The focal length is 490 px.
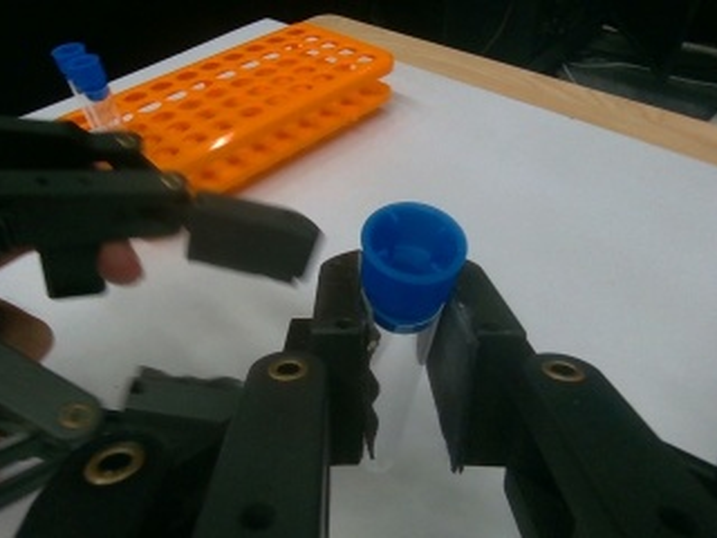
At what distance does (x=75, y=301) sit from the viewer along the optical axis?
0.938 feet

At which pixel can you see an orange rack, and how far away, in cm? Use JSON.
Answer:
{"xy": [256, 99], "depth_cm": 35.1}

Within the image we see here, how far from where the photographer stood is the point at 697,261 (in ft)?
0.924

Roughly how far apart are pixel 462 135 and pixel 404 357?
1.072ft

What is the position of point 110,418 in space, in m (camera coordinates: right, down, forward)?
(-0.045, 0.027, 0.087)

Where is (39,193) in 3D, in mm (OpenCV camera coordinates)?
(-84, -20, 126)

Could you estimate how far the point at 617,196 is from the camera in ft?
1.067

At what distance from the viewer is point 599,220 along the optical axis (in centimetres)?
31.0

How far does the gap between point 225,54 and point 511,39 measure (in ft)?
4.334

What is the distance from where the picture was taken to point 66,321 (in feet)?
0.905

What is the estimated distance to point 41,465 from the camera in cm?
9.6

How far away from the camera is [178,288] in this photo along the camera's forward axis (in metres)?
0.290

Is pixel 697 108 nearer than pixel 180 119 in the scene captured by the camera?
No

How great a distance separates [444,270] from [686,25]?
5.514 feet

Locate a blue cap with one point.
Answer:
(411, 261)

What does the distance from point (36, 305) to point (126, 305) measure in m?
0.056

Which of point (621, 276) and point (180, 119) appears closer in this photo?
point (621, 276)

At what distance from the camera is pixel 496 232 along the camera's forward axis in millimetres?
308
